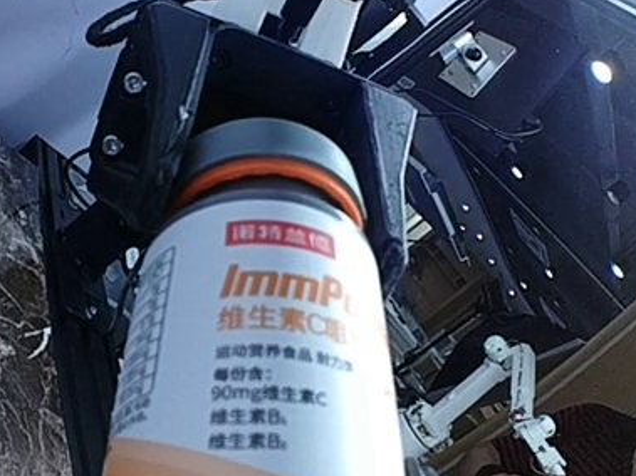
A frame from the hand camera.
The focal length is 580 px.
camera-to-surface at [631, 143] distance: 401.6 centimetres
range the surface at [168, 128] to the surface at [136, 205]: 1.9 centimetres
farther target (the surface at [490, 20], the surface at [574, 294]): The surface at [574, 294]
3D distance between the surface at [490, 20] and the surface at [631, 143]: 383.5 centimetres
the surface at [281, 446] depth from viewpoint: 7.5 centimetres
